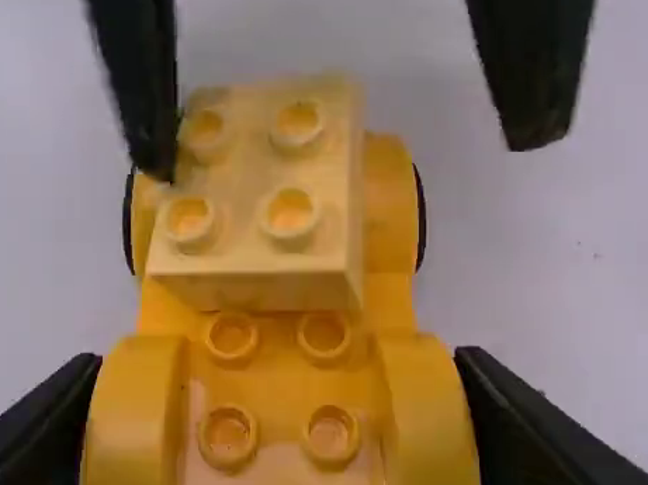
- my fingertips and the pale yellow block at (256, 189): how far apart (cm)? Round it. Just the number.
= 3
